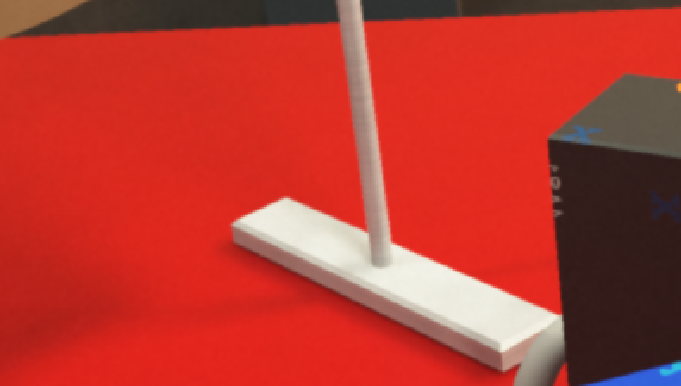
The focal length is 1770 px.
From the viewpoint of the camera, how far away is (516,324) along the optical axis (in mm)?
630

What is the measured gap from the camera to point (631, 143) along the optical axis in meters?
0.371

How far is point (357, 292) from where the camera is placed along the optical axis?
677 millimetres

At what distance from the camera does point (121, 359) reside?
2.183ft

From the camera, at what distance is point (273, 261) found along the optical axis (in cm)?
72.2

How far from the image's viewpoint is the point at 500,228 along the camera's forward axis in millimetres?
724

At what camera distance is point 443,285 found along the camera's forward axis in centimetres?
66.2
